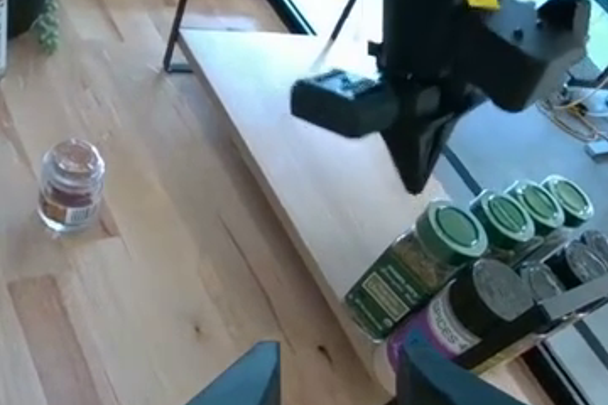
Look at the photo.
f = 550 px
To keep a napkin apart from the green-lidded spice jar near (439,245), which side of the photo, left or right, should it be placed on?
left
Would you be wrong to say the green-lidded spice jar is in neither the centre nor the right of the picture?
yes
